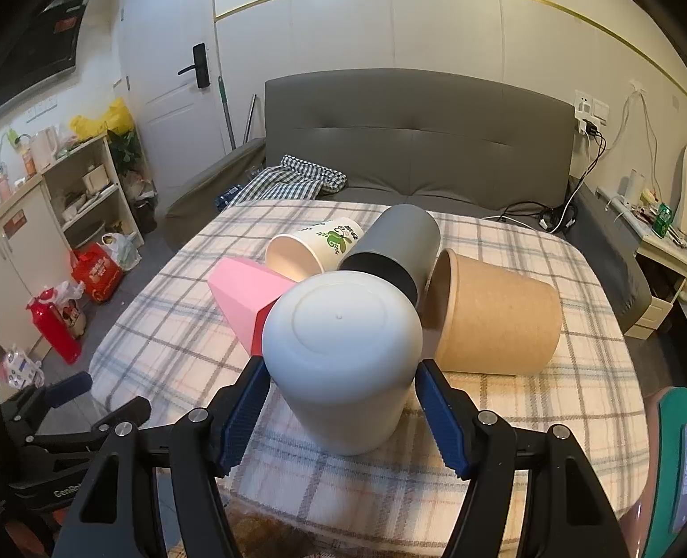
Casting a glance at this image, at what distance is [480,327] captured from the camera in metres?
0.140

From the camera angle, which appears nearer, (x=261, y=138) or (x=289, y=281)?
(x=289, y=281)

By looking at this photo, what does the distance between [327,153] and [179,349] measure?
2.917 ft

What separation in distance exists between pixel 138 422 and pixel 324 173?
93.2cm

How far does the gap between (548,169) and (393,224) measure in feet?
2.767

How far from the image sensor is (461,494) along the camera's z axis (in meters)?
0.118

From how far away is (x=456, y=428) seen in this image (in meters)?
0.068

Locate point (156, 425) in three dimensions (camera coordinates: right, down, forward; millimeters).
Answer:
(-149, 114, 156)

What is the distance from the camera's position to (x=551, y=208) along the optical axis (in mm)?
725

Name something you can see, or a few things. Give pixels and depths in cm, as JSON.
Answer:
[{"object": "plaid cloth", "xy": [536, 400], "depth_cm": 15.8}]

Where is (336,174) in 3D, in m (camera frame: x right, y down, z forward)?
(-0.024, -0.370, 0.924)

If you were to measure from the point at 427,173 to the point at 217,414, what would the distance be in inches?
36.56

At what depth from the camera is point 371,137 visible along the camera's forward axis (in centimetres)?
84.8

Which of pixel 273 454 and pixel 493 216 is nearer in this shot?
pixel 273 454

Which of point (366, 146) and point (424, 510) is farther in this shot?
point (366, 146)

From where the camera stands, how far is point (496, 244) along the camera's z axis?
0.315 meters

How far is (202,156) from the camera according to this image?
127.4cm

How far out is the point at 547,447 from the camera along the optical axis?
0.053m
